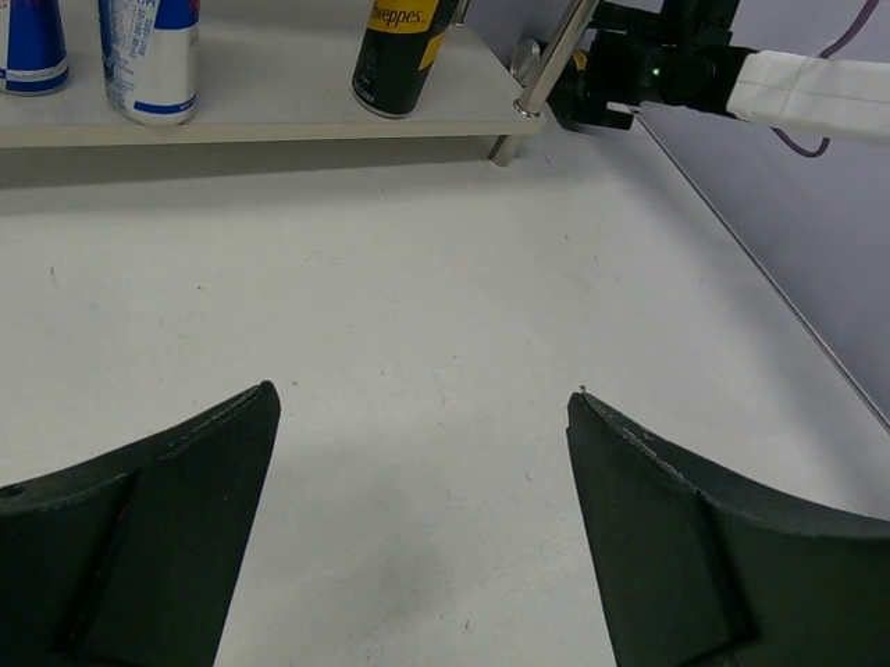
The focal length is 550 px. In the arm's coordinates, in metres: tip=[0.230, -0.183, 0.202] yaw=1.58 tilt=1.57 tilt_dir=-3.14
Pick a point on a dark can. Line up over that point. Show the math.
Dark can: at (406, 28)
Where the gripper would land: (293, 581)
Gap right in the image ≈ -0.009 m, ignoring height (the point only appears right of the landing spot because of the viewpoint)
Gap up in the image ≈ 0.333 m
Image right, in the arm's axes = (cos(yaw), sin(yaw)) = (cos(1.58), sin(1.58)) = (-0.009, 1.000)
Image up, in the arm's axes = (-sin(yaw), cos(yaw)) = (-1.000, -0.009)
Move = gap right × image right + gap up × image up = -0.009 × (-0.009, 1.000) + 0.333 × (-1.000, -0.009) = (-0.333, -0.012) m
New position = tip + move = (0.230, -0.183) + (-0.333, -0.012) = (-0.103, -0.195) m
Distance to move = √((-0.333)² + (-0.012)²) = 0.333 m
Lined up before moving (within 0.02 m)? 0.333 ≥ 0.02, so no
